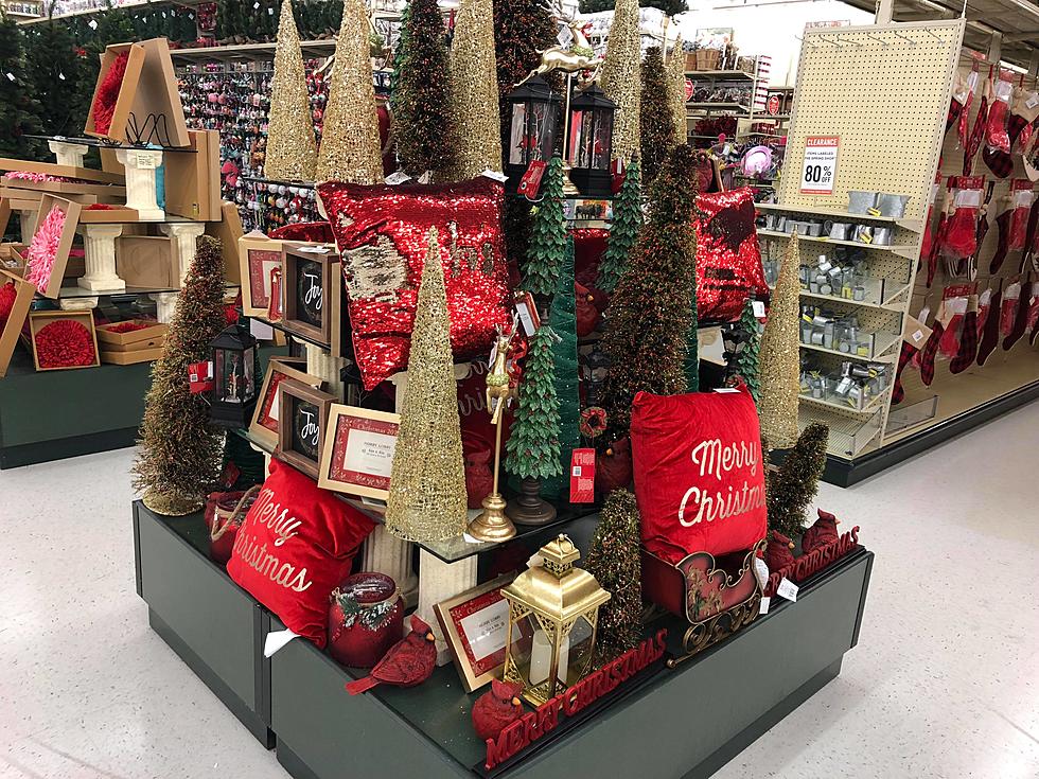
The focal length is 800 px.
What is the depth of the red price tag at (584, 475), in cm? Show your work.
Edge pixels: (584, 448), (581, 503)
Actual size ≈ 13.8 cm
Size in the image = √((584 − 581)² + (503 − 448)²) = 55 px
Distance from the camera = focal length × actual size ÷ size in the image = 800 × 13.8 ÷ 55 = 200.7 cm
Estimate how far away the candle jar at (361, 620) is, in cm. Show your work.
Edge pixels: (366, 572), (366, 669)
Actual size ≈ 23.0 cm
Size in the image = 669 − 572 = 97 px
Distance from the camera = focal length × actual size ÷ size in the image = 800 × 23.0 ÷ 97 = 189.7 cm
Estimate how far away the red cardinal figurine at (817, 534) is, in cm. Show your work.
Edge pixels: (817, 509), (817, 549)
Actual size ≈ 13.4 cm
Size in the image = 549 − 509 = 40 px
Distance from the camera = focal length × actual size ÷ size in the image = 800 × 13.4 ÷ 40 = 268.0 cm
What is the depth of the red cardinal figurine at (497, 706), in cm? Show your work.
Edge pixels: (495, 679), (494, 738)
Actual size ≈ 12.3 cm
Size in the image = √((495 − 494)² + (738 − 679)²) = 59 px
Distance from the camera = focal length × actual size ÷ size in the image = 800 × 12.3 ÷ 59 = 166.8 cm
